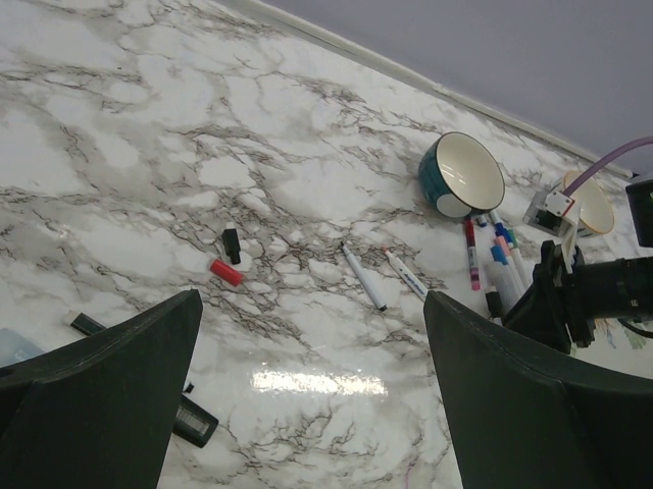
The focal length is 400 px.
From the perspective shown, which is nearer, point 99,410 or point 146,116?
point 99,410

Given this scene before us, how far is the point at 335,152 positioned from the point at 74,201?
0.29m

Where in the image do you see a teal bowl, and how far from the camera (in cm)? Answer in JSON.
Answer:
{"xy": [461, 175], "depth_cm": 50.1}

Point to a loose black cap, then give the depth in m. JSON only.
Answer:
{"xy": [232, 245], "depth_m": 0.379}

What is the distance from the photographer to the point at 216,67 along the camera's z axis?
0.47 metres

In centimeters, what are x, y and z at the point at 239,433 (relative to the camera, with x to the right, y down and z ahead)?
(-7.5, 15.4, 33.1)

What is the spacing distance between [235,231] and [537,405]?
342 millimetres

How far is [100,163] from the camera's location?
36.4cm

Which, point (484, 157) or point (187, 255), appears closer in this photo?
point (187, 255)

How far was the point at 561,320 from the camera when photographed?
15.97 inches

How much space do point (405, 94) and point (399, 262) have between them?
0.959 feet

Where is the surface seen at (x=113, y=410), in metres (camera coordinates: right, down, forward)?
(-0.049, 0.037, 0.090)

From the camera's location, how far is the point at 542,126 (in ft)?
2.48

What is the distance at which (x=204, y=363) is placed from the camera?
0.34 metres

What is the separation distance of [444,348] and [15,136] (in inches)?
15.64

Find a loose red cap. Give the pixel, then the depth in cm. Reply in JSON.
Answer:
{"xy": [227, 272], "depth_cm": 37.2}

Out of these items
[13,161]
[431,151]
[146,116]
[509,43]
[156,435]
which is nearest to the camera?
[156,435]

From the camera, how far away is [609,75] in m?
0.65

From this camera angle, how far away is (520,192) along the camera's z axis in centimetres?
64.3

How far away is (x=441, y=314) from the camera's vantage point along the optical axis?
12.9 cm
